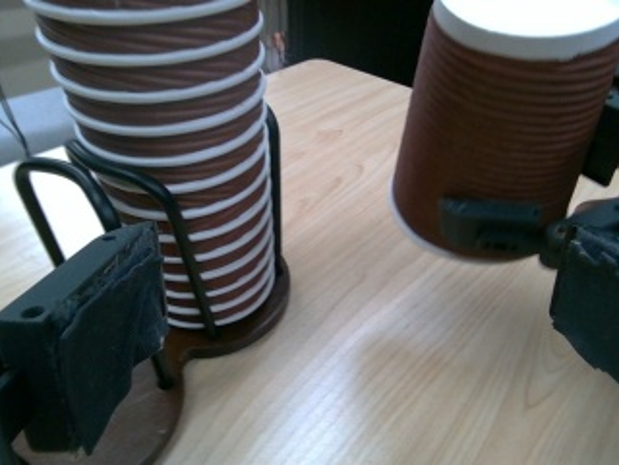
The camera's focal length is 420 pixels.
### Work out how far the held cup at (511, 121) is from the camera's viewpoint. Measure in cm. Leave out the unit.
15.2

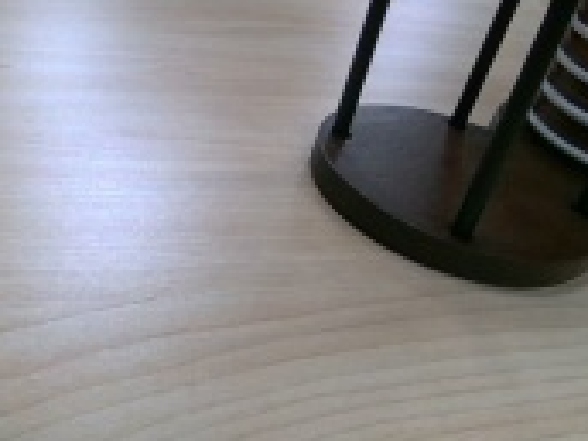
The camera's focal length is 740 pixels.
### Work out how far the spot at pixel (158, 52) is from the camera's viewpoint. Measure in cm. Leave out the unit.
34.7

